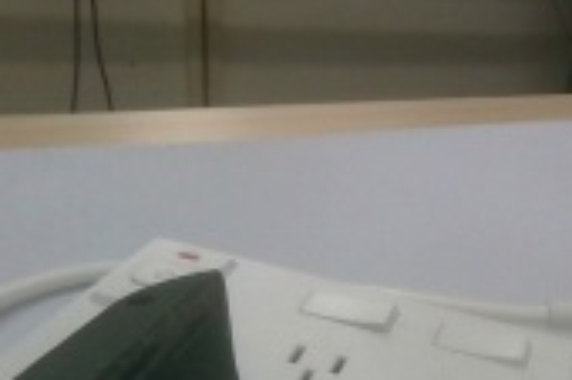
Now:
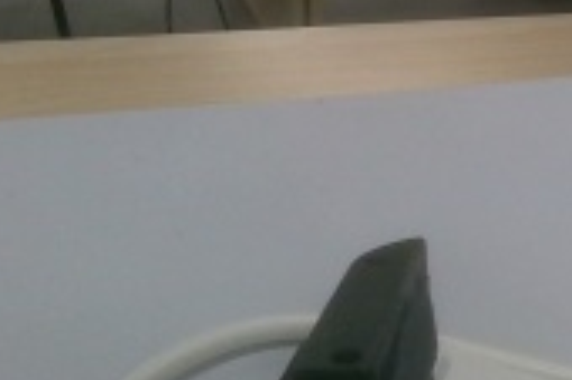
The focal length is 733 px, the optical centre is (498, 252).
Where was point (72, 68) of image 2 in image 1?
out of view
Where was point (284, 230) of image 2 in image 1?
[131, 218]
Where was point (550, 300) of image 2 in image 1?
[339, 258]
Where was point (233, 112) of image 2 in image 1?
[98, 149]
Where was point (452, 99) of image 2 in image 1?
[283, 143]
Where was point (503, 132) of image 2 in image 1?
[321, 162]
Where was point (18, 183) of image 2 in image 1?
out of view
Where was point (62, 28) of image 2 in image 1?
out of view
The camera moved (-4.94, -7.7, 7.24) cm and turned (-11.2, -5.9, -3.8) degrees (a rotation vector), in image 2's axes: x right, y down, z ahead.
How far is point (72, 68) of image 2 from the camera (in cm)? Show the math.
Same point in image 1: out of view, so can't triangulate
Estimated depth ≈ 32.1 cm
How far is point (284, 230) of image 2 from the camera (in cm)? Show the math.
Same point in image 1: (131, 218)
Lens distortion: small
Corrected for the turn = (131, 218) rotated by (11.2, 5.9, 3.8) degrees = (219, 54)
Shift in y = 54 − 230 = -176 px
Pixels from centre = 54 − 252 = -198 px
Depth = (focal length × move down − pixels from centre × move ahead) ÷ shift = (733 × (-7.7) − (-198) × 7.24) ÷ (-176) = (-5644.1 − (-1433.52)) ÷ (-176) = -4210.58 ÷ (-176) = 23.9 cm
